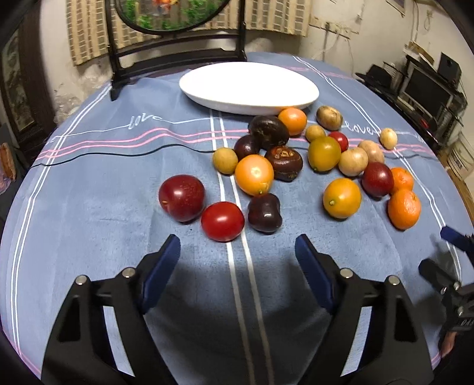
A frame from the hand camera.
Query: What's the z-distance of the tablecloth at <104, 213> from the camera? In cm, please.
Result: I'd estimate 14.5 cm.
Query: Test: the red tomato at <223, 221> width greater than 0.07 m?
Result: nope
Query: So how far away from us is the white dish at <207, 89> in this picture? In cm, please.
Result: Its depth is about 31.0 cm.
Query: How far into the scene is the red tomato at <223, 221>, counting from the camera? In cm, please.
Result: It's about 12.9 cm away.
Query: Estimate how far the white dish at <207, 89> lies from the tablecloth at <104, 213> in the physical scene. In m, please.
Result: Best guess: 0.282 m.
